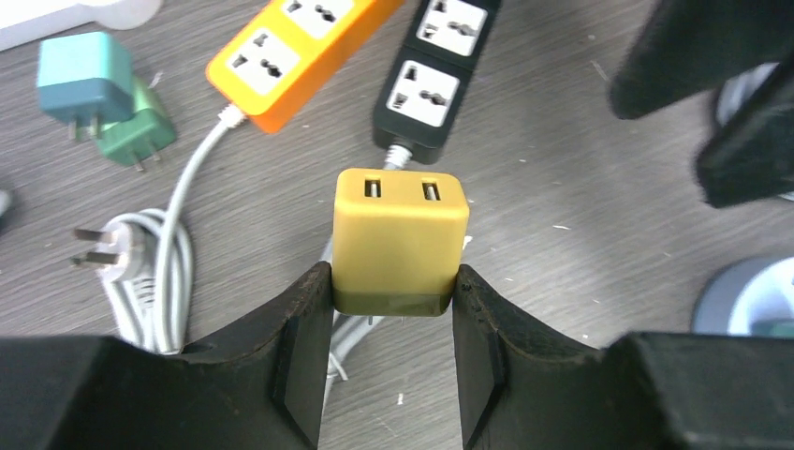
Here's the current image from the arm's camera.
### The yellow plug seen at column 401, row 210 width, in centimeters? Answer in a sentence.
The width across the yellow plug seen at column 401, row 210 works out to 4cm.

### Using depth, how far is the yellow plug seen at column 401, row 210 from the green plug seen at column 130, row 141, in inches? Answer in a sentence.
The distance of the yellow plug seen at column 401, row 210 from the green plug seen at column 130, row 141 is about 9in.

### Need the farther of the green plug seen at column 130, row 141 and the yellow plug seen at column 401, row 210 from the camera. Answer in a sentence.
Between the green plug seen at column 130, row 141 and the yellow plug seen at column 401, row 210, the object deeper in the scene is the green plug.

